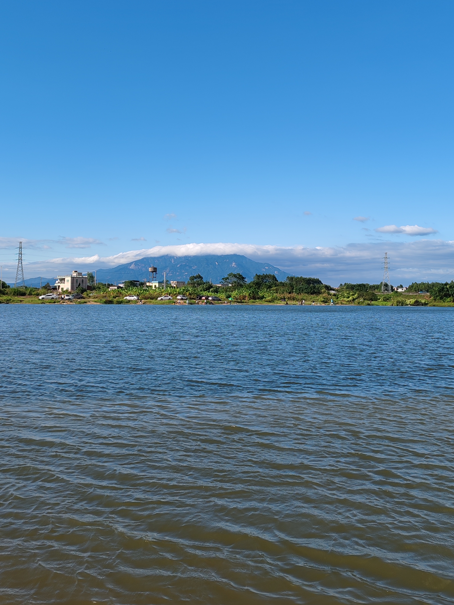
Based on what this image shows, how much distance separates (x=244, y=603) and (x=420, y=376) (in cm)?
2167

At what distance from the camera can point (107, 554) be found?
7.68 metres

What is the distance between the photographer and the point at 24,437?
1356cm

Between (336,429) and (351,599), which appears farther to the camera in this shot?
(336,429)

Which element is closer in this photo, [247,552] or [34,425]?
[247,552]

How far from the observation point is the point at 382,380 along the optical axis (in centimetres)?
2394

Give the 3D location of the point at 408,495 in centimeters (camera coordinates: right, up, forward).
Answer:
(395, -419, 1021)

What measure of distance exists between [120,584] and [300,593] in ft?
8.64

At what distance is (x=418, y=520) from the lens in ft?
29.9

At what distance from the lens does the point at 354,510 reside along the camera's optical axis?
9456mm

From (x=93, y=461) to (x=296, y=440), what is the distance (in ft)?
19.2

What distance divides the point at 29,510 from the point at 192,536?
334 cm

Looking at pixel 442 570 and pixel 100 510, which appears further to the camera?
pixel 100 510

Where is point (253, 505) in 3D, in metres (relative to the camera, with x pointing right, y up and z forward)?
(0.54, -4.15, 9.57)

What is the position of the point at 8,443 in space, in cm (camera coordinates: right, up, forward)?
(-620, -398, 1305)

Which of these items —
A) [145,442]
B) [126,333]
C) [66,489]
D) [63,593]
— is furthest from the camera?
[126,333]

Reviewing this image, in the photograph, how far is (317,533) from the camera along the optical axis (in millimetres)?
8538

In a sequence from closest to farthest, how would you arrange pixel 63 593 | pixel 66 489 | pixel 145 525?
pixel 63 593 < pixel 145 525 < pixel 66 489

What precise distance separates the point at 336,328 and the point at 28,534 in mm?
59308

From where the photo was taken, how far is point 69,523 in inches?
340

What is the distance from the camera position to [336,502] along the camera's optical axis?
9766 mm

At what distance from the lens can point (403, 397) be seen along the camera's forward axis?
20066mm

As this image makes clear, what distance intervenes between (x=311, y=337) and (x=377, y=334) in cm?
1059
